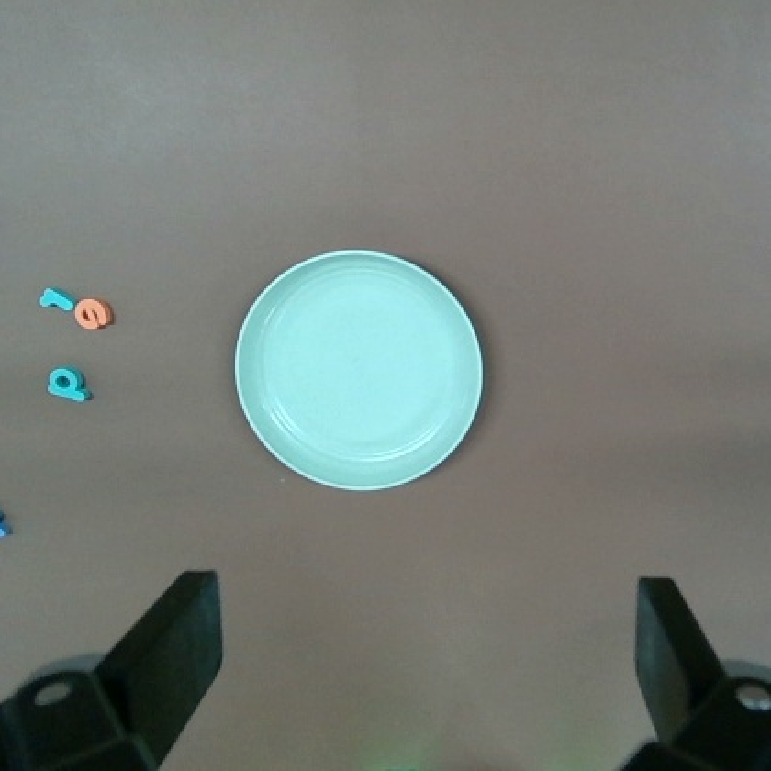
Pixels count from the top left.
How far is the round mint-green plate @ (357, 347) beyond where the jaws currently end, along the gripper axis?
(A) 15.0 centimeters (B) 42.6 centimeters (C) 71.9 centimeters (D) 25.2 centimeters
B

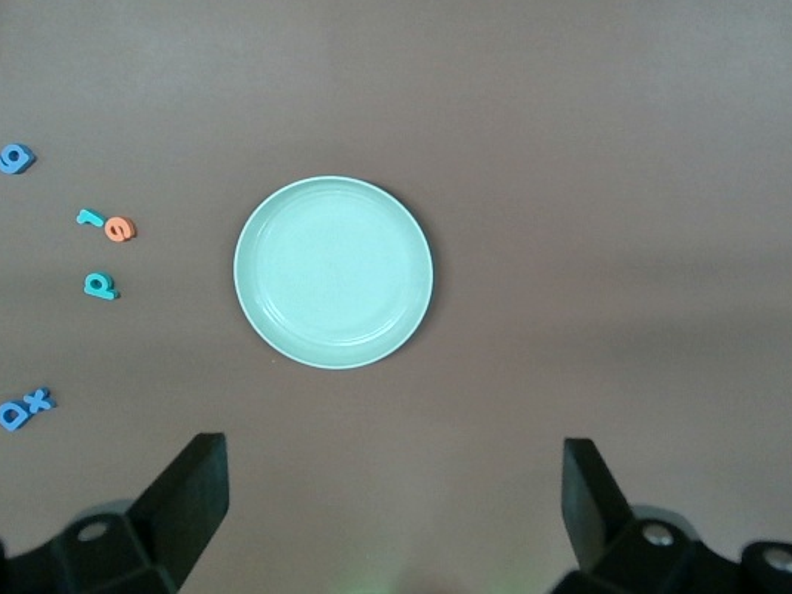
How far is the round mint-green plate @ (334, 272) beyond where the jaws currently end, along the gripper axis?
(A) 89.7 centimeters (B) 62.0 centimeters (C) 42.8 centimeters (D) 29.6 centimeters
C

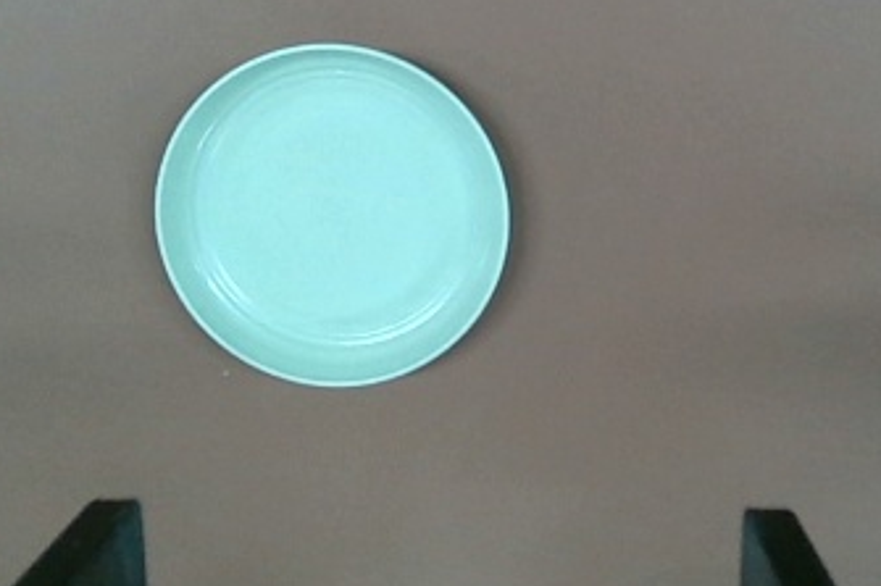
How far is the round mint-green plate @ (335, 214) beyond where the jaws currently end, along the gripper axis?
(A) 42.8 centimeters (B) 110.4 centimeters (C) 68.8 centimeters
A

